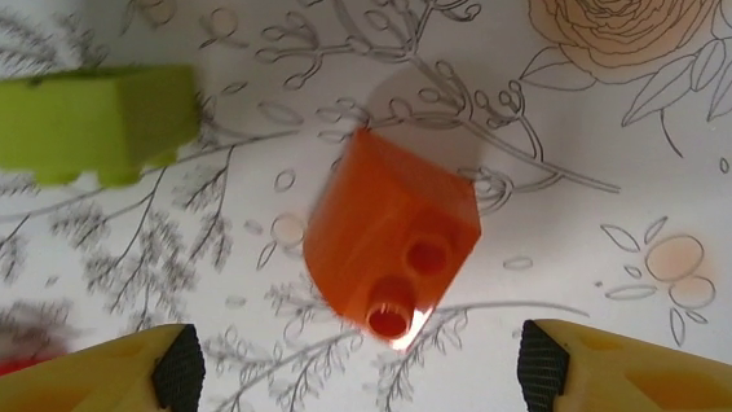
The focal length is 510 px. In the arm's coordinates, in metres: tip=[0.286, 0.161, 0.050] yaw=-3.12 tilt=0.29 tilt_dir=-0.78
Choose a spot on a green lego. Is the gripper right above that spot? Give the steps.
Green lego: at (111, 121)
Going straight down, the gripper lands at: (368, 325)
Error right in the image ≈ -0.050 m
Error up in the image ≈ 0.040 m
Image right, in the arm's axes = (cos(yaw), sin(yaw)) = (cos(-3.12), sin(-3.12)) = (-1.000, -0.022)
Image up, in the arm's axes = (-sin(yaw), cos(yaw)) = (0.022, -1.000)
Move = error right × image right + error up × image up = -0.050 × (-1.000, -0.022) + 0.040 × (0.022, -1.000) = (0.051, -0.039) m
New position = tip + move = (0.286, 0.161) + (0.051, -0.039) = (0.337, 0.122) m
Length of the move = √(0.051² + (-0.039)²) = 0.064 m
Lined up (within 0.02 m)? 0.064 ≥ 0.02, so no
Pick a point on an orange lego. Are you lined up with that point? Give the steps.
Orange lego: at (393, 231)
Going straight down, the gripper lands at: (368, 325)
Error right in the image ≈ 0.004 m
Error up in the image ≈ 0.019 m
Image right, in the arm's axes = (cos(yaw), sin(yaw)) = (cos(-3.12), sin(-3.12)) = (-1.000, -0.022)
Image up, in the arm's axes = (-sin(yaw), cos(yaw)) = (0.022, -1.000)
Move = error right × image right + error up × image up = 0.004 × (-1.000, -0.022) + 0.019 × (0.022, -1.000) = (-0.004, -0.019) m
New position = tip + move = (0.286, 0.161) + (-0.004, -0.019) = (0.282, 0.142) m
Length of the move = √((-0.004)² + (-0.019)²) = 0.019 m
Lined up (within 0.02 m)? 0.019 < 0.02, so yes
